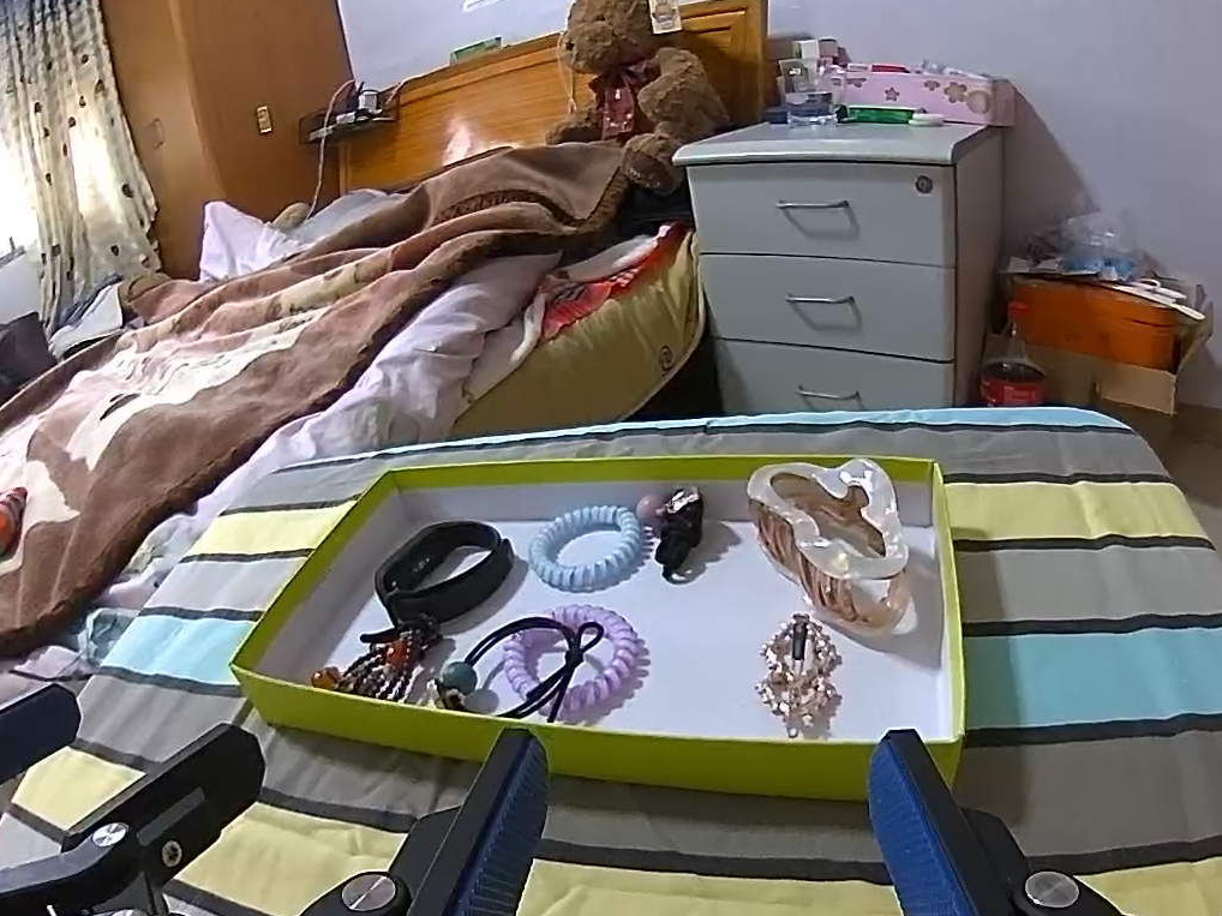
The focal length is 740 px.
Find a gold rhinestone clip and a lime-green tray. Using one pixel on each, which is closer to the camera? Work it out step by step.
Gold rhinestone clip: pixel (802, 676), depth: about 25.8 cm
Lime-green tray: pixel (589, 754), depth: about 22.5 cm
Comparison: 22.5 < 25.8
Closer to the camera: lime-green tray
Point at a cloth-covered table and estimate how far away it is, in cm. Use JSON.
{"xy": [1130, 670], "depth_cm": 23.9}
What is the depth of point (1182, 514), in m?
0.300
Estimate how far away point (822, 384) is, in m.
1.086
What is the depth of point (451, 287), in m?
0.840
